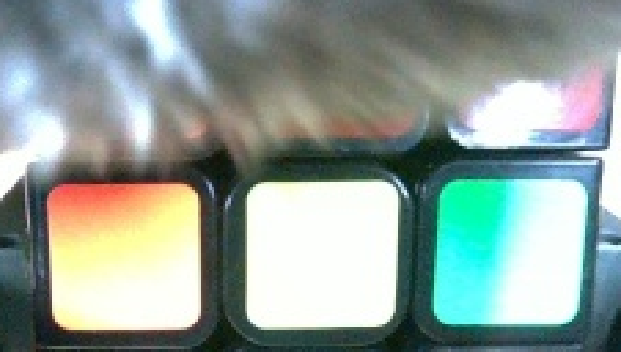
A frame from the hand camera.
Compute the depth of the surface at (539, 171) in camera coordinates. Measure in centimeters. The surface at (539, 171) sits about 7.1cm away.
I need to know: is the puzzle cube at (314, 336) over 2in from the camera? yes
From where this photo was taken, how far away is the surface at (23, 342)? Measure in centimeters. Maybe 7.1cm.
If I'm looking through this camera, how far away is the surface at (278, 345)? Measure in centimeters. The surface at (278, 345) sits about 7.0cm away.
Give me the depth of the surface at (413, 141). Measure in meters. 0.070m.
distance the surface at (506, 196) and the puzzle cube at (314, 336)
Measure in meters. About 0.027m apart.
